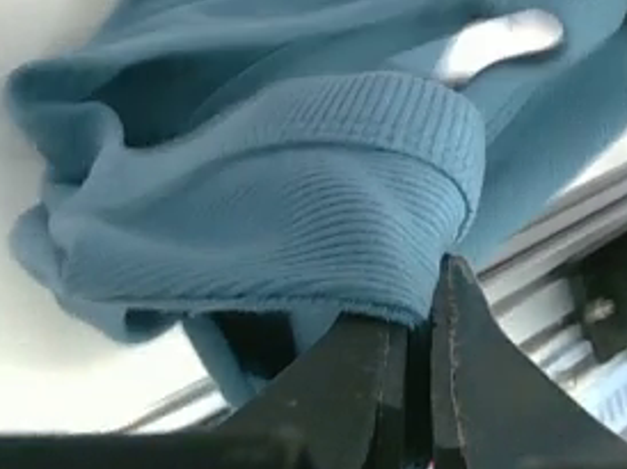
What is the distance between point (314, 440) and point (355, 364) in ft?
0.067

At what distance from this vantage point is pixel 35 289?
1.168 feet

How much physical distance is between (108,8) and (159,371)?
15.3 cm

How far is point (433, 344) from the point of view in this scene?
0.105 m

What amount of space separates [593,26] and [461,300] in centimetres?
11.9

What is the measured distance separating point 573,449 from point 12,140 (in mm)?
346

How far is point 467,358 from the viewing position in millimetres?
97

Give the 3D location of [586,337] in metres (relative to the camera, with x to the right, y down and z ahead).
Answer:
(0.173, 0.065, 0.555)

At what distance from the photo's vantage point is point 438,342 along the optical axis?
0.342ft

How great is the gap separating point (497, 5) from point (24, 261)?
0.675ft

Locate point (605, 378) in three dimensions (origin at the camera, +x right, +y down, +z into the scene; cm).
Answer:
(18.8, 9.3, 56.5)

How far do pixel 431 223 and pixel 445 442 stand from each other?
0.056m

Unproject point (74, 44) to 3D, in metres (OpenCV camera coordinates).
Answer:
(-0.096, -0.078, 0.370)

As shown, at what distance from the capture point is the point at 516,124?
0.771ft

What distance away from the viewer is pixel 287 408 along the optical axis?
3.42 inches

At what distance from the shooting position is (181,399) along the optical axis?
0.390 m

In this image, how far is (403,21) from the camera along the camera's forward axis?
0.221 meters

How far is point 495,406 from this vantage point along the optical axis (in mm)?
84
